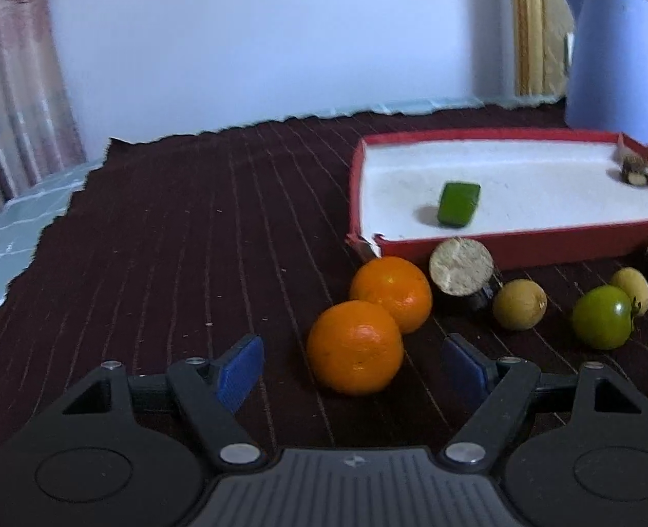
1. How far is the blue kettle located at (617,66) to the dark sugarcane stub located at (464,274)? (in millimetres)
~453 mm
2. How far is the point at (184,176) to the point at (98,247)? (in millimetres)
~160 mm
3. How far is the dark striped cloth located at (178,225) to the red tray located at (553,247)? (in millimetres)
~315 mm
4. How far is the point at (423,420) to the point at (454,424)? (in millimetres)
~14 mm
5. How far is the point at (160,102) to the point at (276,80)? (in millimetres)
~331 mm
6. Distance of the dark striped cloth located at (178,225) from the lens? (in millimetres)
That's 348 mm.
